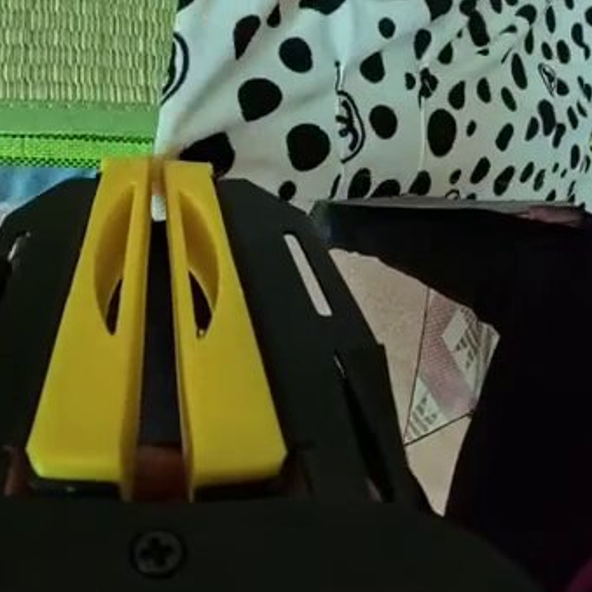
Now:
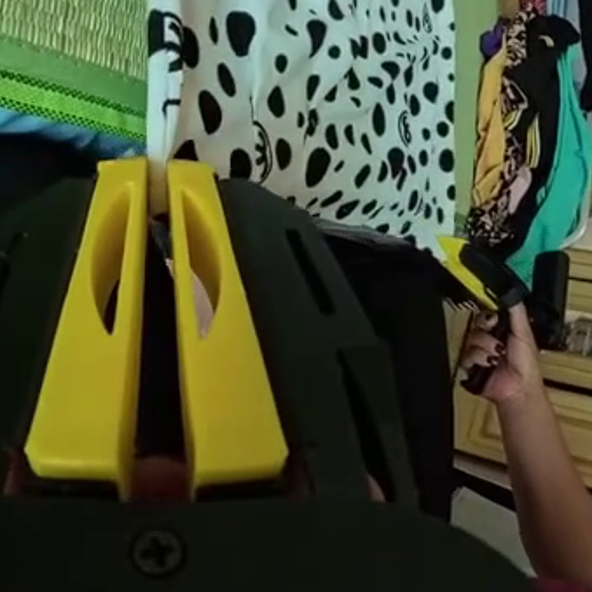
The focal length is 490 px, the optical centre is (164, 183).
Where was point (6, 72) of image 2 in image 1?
[95, 136]
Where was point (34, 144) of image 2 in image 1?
hidden
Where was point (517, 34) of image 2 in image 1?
out of view
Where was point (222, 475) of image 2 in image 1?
on the gripper
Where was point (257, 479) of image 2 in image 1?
on the gripper
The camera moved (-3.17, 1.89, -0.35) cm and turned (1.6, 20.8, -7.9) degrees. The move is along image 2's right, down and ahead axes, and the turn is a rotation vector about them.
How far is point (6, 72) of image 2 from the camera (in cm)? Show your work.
Same point in image 1: (95, 136)
Lens distortion: too large to triangulate
Depth ≈ 17.2 cm
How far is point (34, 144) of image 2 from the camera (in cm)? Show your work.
Same point in image 1: hidden, so can't triangulate
Depth ≈ 21.0 cm
